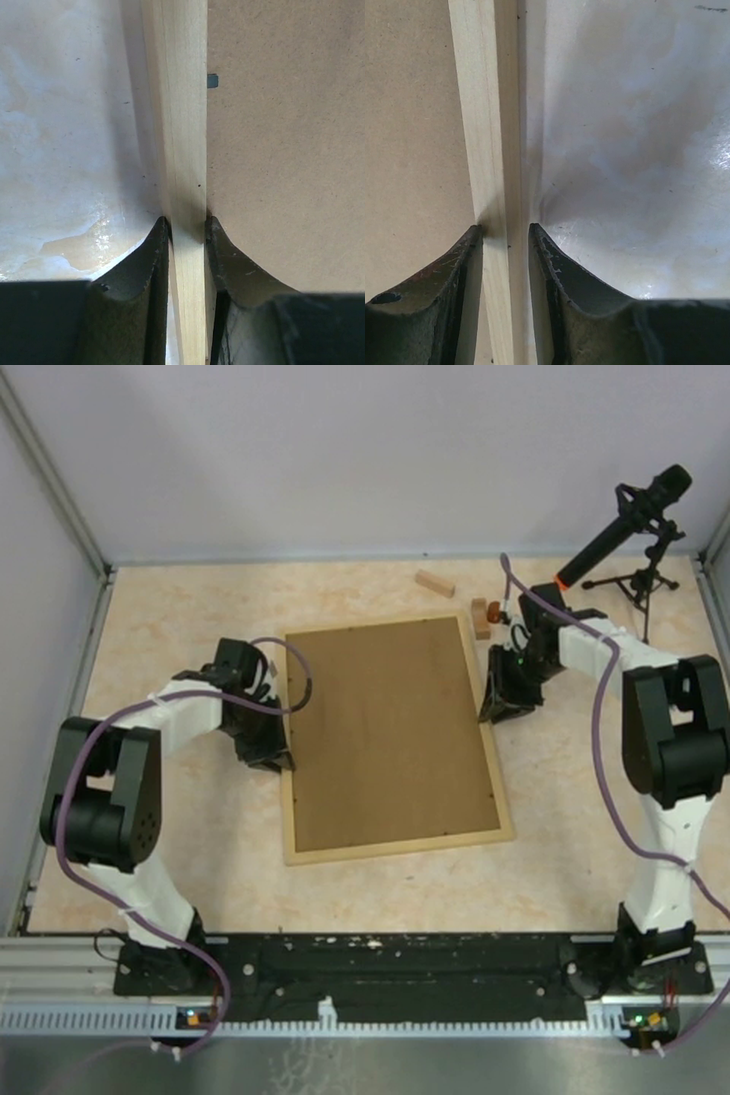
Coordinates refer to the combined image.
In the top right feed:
Q: what depth is the spot at (679, 265) at
A: Around 139 millimeters.
Q: What's the camera's distance to the spot at (371, 47)?
A: Around 131 millimeters.
Q: depth of the spot at (443, 117)
A: Around 137 millimeters.
Q: How far away from the viewer does the spot at (605, 128) sit?
A: Around 117 millimeters.
Q: i need the depth for the spot at (723, 320)
A: Around 33 millimeters.
Q: how far apart the spot at (443, 117) and the spot at (679, 265)
A: Around 112 millimeters.
